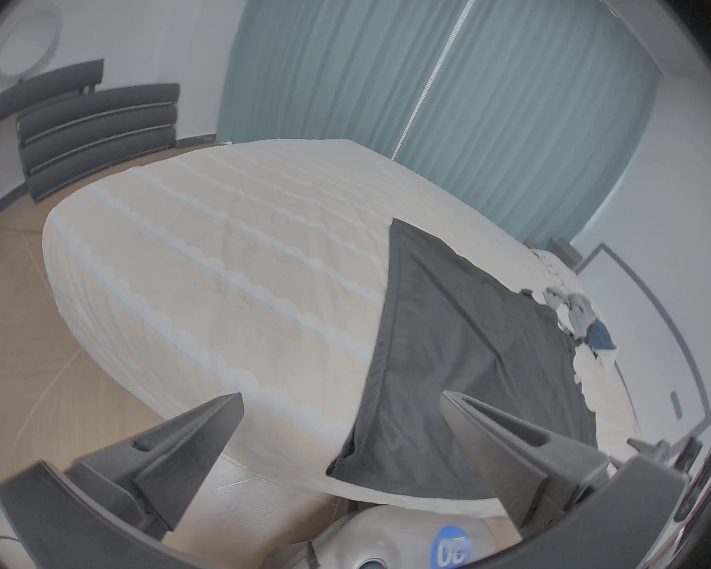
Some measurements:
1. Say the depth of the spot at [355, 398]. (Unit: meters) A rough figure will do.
The spot at [355, 398] sits about 0.16 m away.
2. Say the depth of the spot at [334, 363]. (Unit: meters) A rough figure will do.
The spot at [334, 363] sits about 0.18 m away.
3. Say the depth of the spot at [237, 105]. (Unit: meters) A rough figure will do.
The spot at [237, 105] sits about 1.39 m away.
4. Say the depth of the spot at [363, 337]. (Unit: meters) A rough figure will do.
The spot at [363, 337] sits about 0.21 m away.
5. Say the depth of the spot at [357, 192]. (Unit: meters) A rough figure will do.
The spot at [357, 192] sits about 0.50 m away.
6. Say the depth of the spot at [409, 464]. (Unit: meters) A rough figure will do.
The spot at [409, 464] sits about 0.14 m away.
